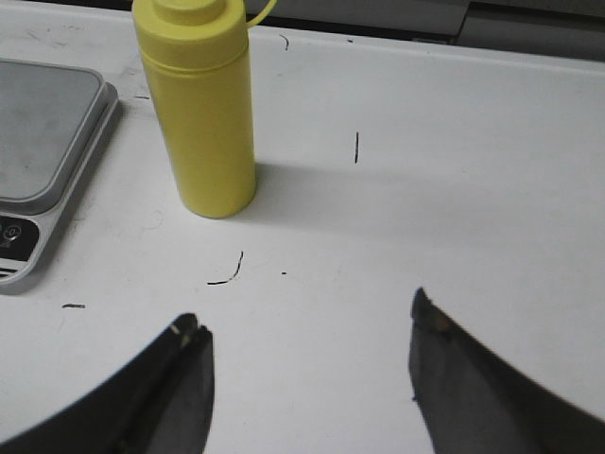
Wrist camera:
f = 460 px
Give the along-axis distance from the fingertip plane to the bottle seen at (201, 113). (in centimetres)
18.6 centimetres
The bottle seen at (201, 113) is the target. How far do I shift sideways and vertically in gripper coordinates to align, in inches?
left by 2.5 inches and up by 1.2 inches
